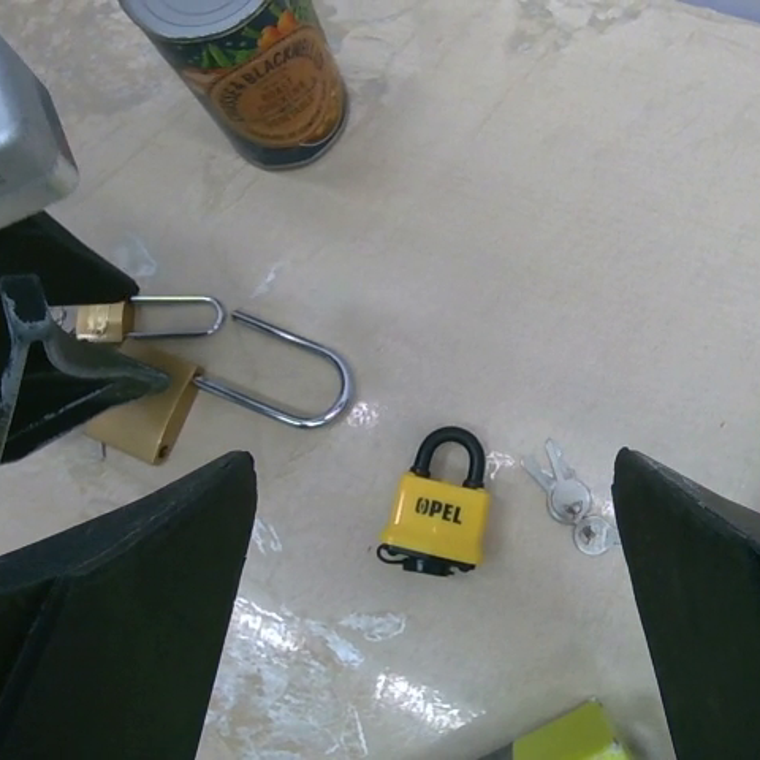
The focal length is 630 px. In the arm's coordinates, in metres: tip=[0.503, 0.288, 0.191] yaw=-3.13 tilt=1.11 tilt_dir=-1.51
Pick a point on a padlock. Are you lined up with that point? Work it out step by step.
Padlock: at (431, 537)
Spot straight below the gripper: (469, 498)
Gap right in the picture ≈ -0.017 m
Gap up in the picture ≈ -0.018 m
Picture right, in the arm's axes = (cos(yaw), sin(yaw)) = (cos(-3.13), sin(-3.13)) = (-1.000, -0.012)
Picture up, in the arm's axes = (-sin(yaw), cos(yaw)) = (0.012, -1.000)
Move = gap right · picture right + gap up · picture up = -0.017 · (-1.000, -0.012) + (-0.018) · (0.012, -1.000) = (0.017, 0.018) m
New position = tip + move = (0.503, 0.288) + (0.017, 0.018) = (0.520, 0.306) m
Length of the move = √(0.017² + 0.018²) = 0.025 m
Lined up (within 0.02 m)? 0.025 ≥ 0.02, so no
